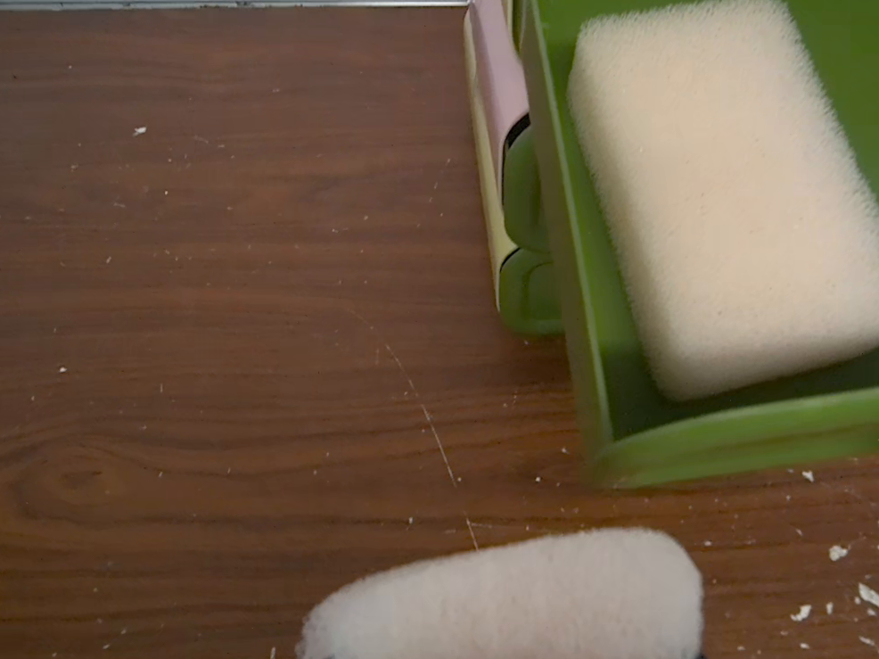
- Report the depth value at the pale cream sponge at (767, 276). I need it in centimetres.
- roughly 15.9 cm
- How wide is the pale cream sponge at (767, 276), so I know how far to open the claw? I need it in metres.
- roughly 0.073 m
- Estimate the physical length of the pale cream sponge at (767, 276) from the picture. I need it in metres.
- roughly 0.108 m
